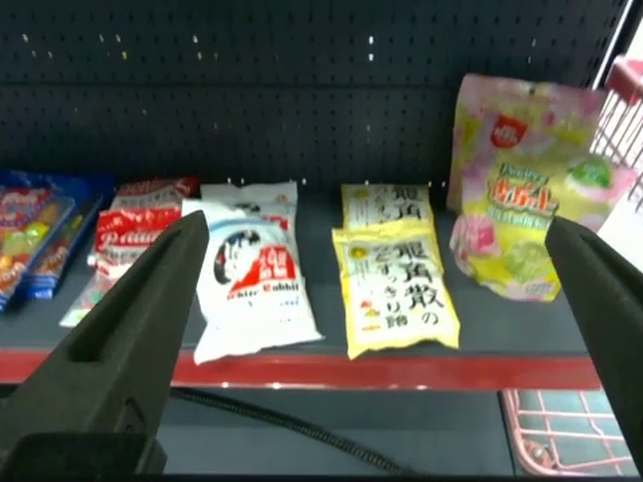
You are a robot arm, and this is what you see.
- Estimate the camera's range to the point at column 105, row 326. Measure in cm. A rough figure will do.
- Around 9 centimetres
- How far is the point at column 460, row 351 from the point at column 105, row 326, in cm? A rough figure will do.
- Around 38 centimetres
- At what distance from the camera does the point at column 478, row 340 appear, in cm? A rough figure will do.
- Around 43 centimetres
- How far from the camera would you say the point at column 375, row 450 is, in cm? A rough figure will do.
- Around 65 centimetres
- In terms of depth, which comes first from the camera: the point at column 473, row 351 or the point at column 272, row 78?
- The point at column 473, row 351
- Compute the depth of the point at column 460, row 351 in camera coordinates. Measure in cm. A rough figure will do.
- Around 42 centimetres
- How far apart are the point at column 272, row 78 and the point at column 478, row 340 in real space, point to point, in cm? A rough figure will do.
- Around 35 centimetres
- Quick one: depth of the point at column 553, row 63, in cm? A rough figure will do.
- Around 45 centimetres
